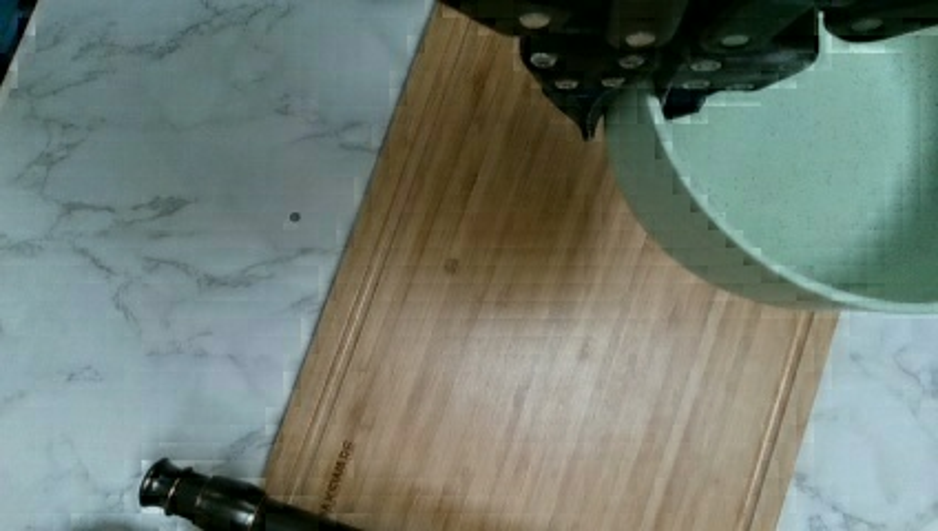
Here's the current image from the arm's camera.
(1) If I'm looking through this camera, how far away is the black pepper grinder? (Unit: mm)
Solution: It's 322 millimeters away.
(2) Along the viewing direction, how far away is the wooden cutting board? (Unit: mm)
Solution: 409 millimeters or so.
